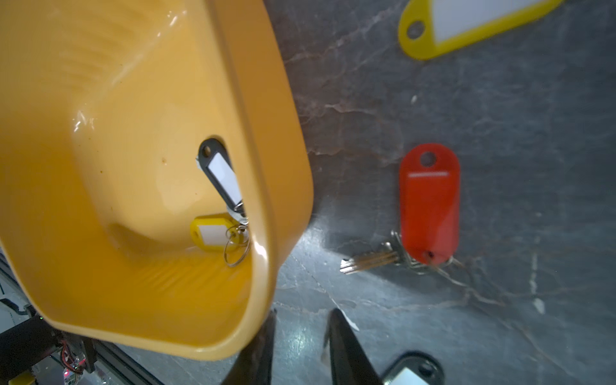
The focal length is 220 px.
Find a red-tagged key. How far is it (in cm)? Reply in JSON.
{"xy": [430, 203], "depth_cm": 9.3}
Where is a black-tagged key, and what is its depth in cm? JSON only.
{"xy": [220, 173], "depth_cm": 12.5}
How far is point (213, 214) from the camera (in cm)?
14.7
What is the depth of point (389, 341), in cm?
11.9
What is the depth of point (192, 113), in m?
0.13
